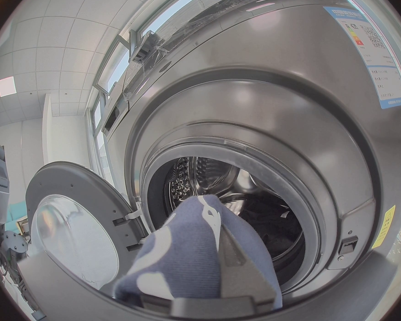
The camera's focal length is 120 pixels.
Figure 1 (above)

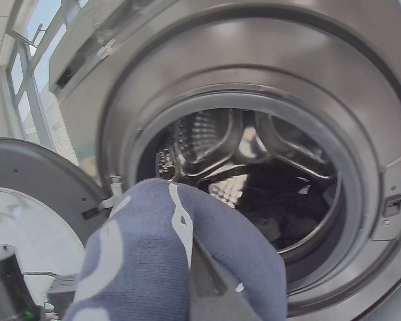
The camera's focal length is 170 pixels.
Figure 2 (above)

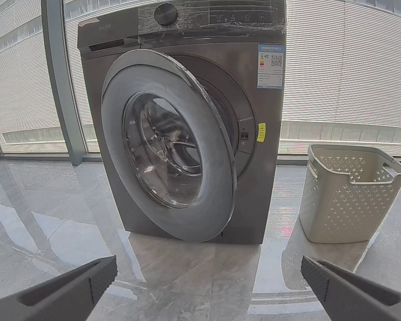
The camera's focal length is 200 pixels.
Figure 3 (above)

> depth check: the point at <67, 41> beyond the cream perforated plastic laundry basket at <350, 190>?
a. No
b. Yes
b. Yes
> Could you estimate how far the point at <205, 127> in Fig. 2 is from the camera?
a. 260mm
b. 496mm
b. 496mm
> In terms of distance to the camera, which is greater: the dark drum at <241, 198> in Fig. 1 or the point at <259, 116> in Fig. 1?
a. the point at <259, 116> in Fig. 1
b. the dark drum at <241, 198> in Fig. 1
b. the dark drum at <241, 198> in Fig. 1
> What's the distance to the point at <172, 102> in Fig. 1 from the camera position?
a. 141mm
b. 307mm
a. 141mm
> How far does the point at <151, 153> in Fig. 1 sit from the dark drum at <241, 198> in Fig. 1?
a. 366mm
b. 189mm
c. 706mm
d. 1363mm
a. 366mm
